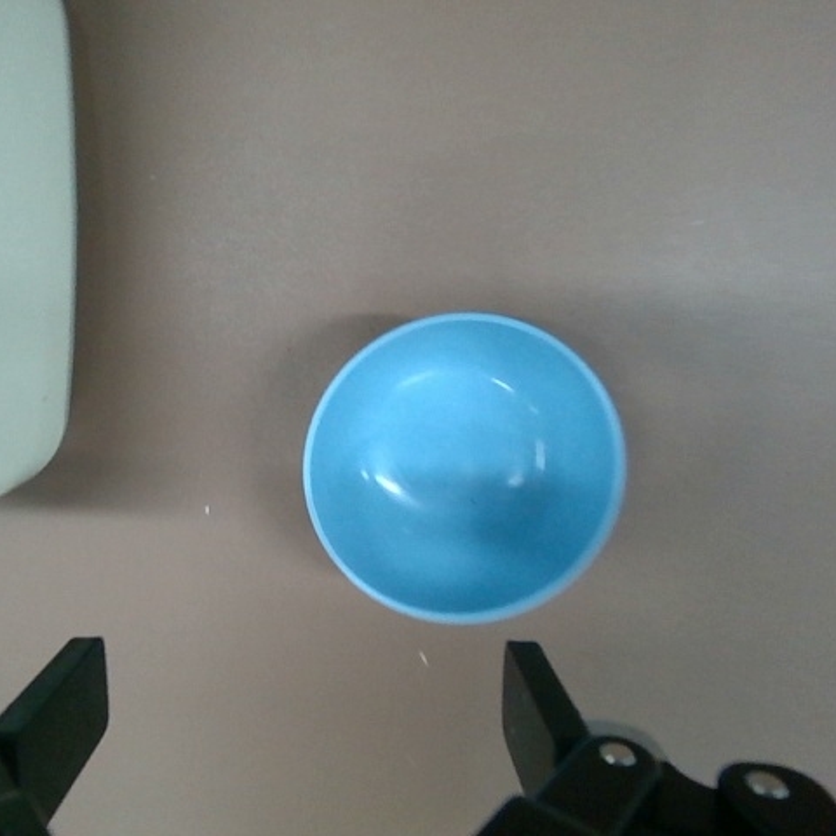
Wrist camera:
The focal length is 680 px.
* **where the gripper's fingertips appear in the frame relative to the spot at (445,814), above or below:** above
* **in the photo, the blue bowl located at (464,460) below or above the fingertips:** above
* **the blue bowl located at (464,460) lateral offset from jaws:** 7 cm right
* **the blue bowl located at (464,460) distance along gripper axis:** 17 cm
